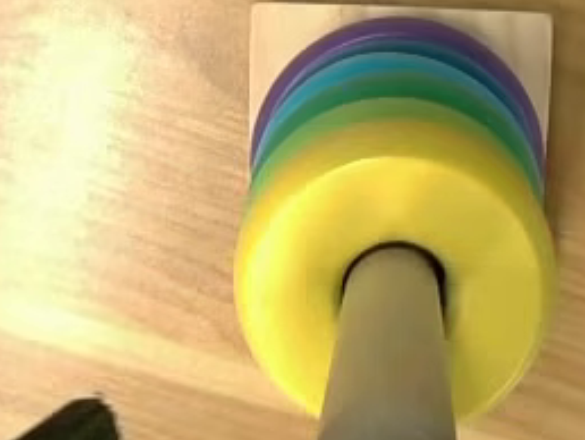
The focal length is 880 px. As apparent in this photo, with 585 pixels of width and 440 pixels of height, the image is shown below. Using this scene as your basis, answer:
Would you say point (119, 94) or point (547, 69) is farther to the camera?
point (119, 94)

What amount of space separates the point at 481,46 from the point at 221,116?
8.7cm

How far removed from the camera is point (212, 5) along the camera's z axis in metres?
0.260

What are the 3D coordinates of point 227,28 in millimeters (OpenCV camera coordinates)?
(-19, -57, 261)

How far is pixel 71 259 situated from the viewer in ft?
0.937

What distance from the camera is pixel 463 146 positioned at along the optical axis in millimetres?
154

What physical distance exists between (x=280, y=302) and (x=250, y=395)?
138 millimetres

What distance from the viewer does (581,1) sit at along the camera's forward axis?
0.246 m

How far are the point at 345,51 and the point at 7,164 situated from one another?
12.4 centimetres

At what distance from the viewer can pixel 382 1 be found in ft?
0.830

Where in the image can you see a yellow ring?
(284,307)

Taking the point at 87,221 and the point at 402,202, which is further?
the point at 87,221

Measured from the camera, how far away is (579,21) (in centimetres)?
24.7

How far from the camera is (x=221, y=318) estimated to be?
0.285 m

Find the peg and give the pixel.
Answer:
(388, 436)

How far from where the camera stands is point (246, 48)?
0.262 metres

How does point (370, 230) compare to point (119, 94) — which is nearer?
point (370, 230)

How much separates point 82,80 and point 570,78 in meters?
0.146

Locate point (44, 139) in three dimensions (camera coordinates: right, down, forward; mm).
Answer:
(-74, -25, 276)
